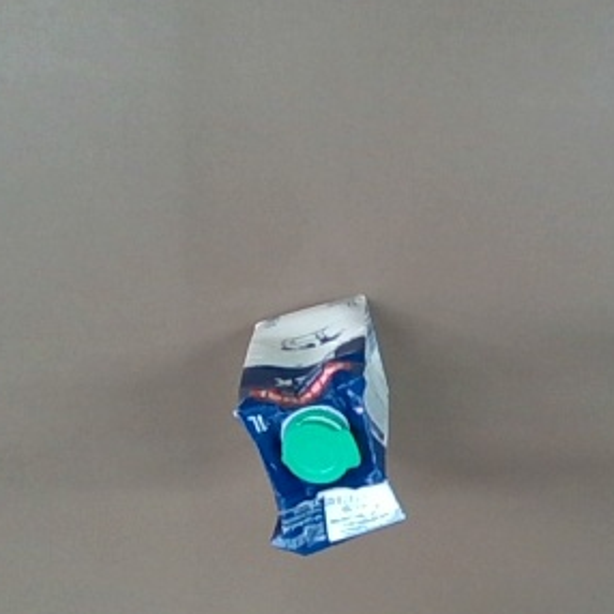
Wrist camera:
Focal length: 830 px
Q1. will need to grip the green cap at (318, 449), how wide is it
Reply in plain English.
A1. My estimate is 3.2 cm.

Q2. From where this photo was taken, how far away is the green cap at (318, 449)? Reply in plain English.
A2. It's roughly 36.3 cm from the lens.

